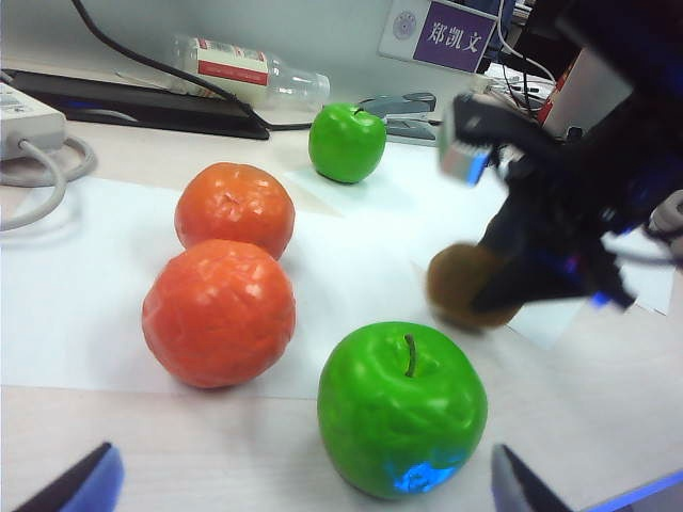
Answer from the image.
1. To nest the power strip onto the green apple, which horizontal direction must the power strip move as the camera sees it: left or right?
right
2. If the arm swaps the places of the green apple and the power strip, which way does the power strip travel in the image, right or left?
right
